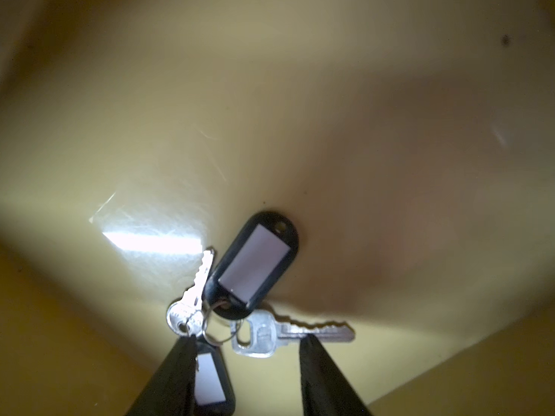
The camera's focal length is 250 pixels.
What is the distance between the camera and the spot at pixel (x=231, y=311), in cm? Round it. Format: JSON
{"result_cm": 11}
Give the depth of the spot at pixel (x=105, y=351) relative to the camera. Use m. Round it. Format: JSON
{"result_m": 0.10}
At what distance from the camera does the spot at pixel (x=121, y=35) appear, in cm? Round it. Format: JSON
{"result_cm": 7}
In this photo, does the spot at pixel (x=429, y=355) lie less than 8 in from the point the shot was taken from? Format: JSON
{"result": true}
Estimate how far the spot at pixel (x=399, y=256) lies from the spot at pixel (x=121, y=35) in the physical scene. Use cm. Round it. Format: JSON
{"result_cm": 12}
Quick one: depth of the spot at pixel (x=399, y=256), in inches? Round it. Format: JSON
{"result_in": 4}
